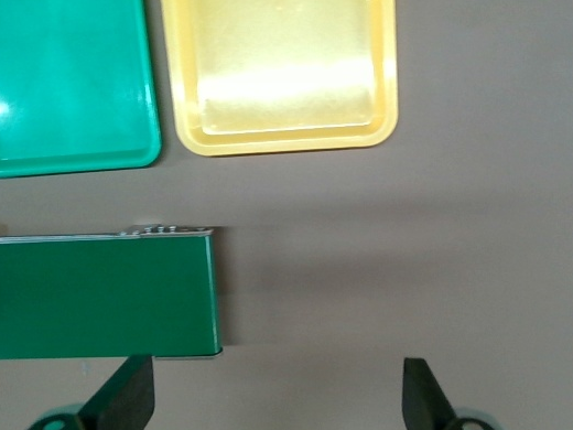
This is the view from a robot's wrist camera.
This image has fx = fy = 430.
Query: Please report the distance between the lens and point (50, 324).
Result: 53.4 centimeters.
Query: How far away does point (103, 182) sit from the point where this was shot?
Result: 56.9 centimeters.
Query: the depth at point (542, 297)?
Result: 54.8 centimeters.
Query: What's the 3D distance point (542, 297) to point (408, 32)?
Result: 38.6 centimeters.
